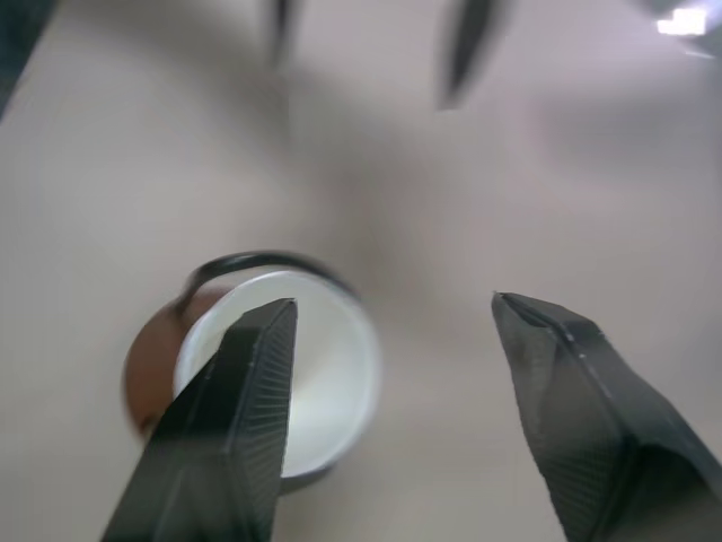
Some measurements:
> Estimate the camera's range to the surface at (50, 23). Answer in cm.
28.8 cm
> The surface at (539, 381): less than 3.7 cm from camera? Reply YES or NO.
NO
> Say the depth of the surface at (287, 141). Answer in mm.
336 mm
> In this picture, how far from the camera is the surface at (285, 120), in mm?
339 mm
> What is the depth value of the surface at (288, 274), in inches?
7.6 in
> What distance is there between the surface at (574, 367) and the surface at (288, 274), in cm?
14.0 cm
